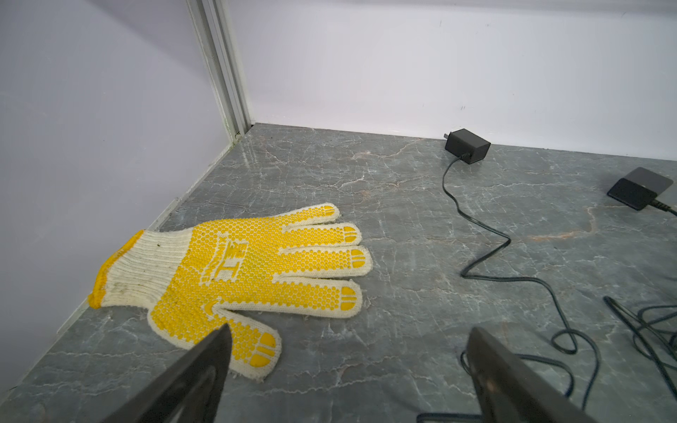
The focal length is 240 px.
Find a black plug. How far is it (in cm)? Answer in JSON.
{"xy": [469, 146], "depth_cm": 34.0}
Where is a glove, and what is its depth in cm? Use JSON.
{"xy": [219, 266], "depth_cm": 21.9}
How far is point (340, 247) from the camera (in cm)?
23.8
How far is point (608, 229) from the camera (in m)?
0.265
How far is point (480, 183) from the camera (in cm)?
32.1
